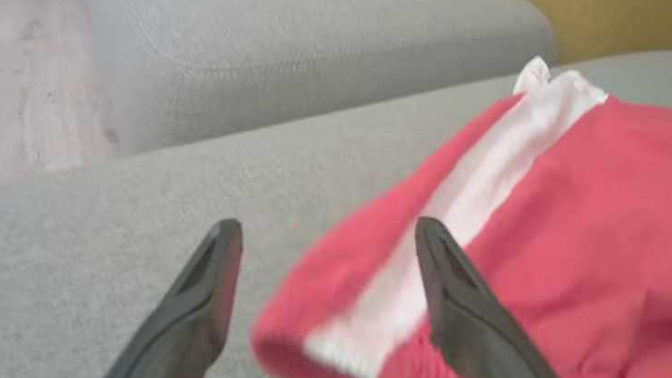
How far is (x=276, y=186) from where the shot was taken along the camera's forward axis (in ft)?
0.754

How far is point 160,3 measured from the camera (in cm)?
48.5

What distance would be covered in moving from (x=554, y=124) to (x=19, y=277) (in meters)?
0.279

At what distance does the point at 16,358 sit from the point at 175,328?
0.116 m

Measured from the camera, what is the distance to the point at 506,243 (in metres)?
0.168

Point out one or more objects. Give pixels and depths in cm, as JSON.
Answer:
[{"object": "garment", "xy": [609, 233], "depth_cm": 17.7}]

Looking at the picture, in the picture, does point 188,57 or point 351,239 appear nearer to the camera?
point 351,239

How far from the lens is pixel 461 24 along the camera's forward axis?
1.796ft

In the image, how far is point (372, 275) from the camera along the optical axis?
5.77 inches

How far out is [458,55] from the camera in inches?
21.16

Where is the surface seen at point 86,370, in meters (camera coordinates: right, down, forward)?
(-0.084, 0.061, 0.146)

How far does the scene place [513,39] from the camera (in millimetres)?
586

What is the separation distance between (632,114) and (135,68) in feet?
1.426

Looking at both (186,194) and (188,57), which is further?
(188,57)

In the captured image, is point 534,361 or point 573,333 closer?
point 534,361

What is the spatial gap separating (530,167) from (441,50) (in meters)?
0.347

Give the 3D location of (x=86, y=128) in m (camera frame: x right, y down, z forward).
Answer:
(-0.484, -0.118, 0.852)

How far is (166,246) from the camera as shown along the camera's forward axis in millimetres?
192
